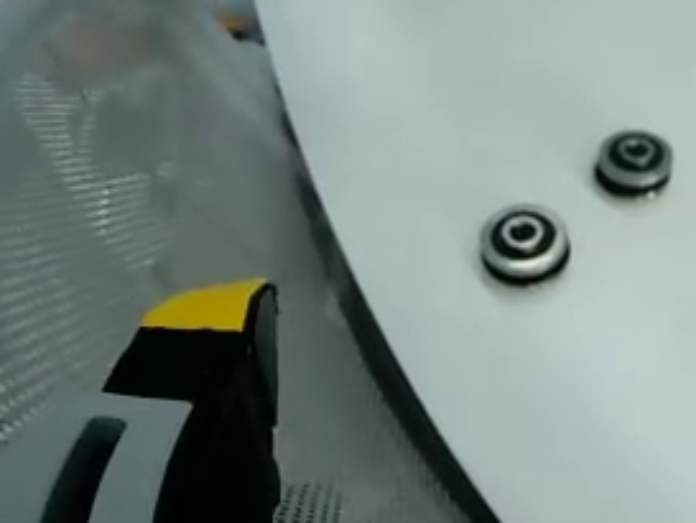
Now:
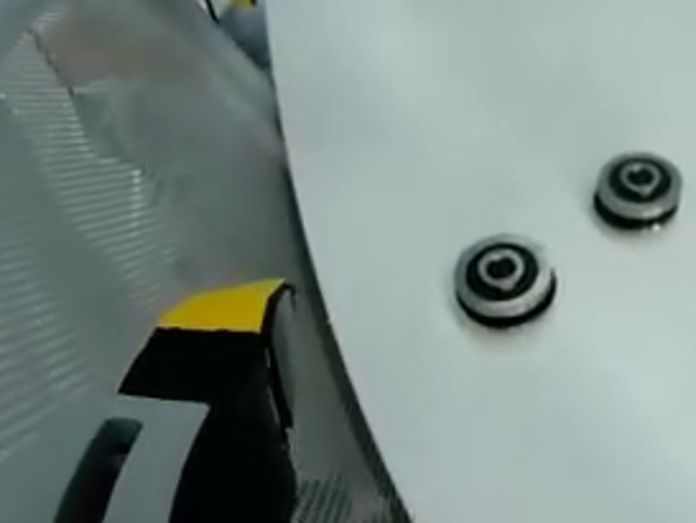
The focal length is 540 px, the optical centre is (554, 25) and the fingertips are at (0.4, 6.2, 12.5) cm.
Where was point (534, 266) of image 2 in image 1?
[551, 230]
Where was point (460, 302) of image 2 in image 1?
[485, 262]
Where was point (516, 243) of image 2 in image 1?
[534, 211]
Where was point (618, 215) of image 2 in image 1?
[618, 184]
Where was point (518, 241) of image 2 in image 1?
[535, 209]
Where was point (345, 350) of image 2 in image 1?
[379, 314]
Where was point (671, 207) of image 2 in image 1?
[665, 177]
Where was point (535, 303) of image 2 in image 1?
[553, 263]
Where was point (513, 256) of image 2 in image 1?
[533, 222]
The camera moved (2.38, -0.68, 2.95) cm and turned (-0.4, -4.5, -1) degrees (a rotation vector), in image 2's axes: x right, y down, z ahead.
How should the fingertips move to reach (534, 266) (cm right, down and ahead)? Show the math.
Match in image 1: (551, 230)
Lens distortion: noticeable, but triangulation still works here
With the camera's turn undone = (551, 230) rotated by (0.4, 4.5, 1) degrees = (590, 226)
Disparity in x = 590 - 534 = 56 px
Pixels from centre = 590 - 554 = 36 px
Depth = (focal length × move right - pixels from centre × move ahead) / disparity = (540 × 2.38 - 36 × 2.95) / 56 = (1285.2 - 106.2) / 56 = 1179 / 56 = 21.1 cm
Right of the camera ≈ -0.9 cm
Down from the camera ≈ 10.1 cm
Offset = (right, down, depth) - fingertips = (-0.9, 10.1, 21.1) - (0.4, 6.2, 12.5) = (-1.3, 3.9, 8.6) cm
Between the fingers? no
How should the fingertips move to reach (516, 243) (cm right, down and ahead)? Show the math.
Match in image 1: (534, 211)
Lens distortion: small
With the camera's turn undone = (534, 211) rotated by (0.4, 4.5, 1) degrees = (573, 207)
Disparity in x = 573 - 516 = 57 px
Pixels from centre = 573 - 554 = 19 px
Depth = (focal length × move right - pixels from centre × move ahead) / disparity = (540 × 2.38 - 19 × 2.95) / 57 = (1285.2 - 56.05) / 57 = 1229.15 / 57 = 21.6 cm
Right of the camera ≈ -1.6 cm
Down from the camera ≈ 9.3 cm
Offset = (right, down, depth) - fingertips = (-1.6, 9.3, 21.6) - (0.4, 6.2, 12.5) = (-2.0, 3.1, 9.1) cm
Between the fingers? no
